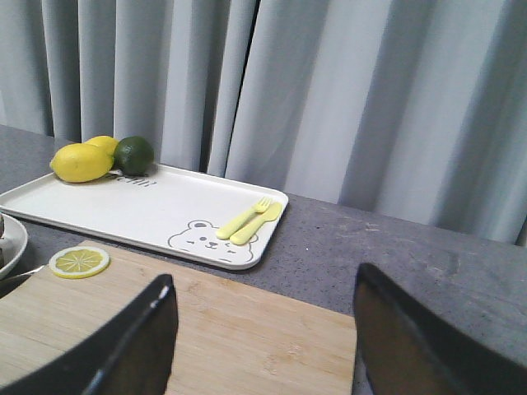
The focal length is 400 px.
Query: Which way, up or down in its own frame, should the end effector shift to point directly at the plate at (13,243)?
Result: Down.
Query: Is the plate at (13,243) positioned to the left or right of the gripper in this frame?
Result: Left.
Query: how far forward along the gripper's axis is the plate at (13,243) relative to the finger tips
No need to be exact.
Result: 12 inches.
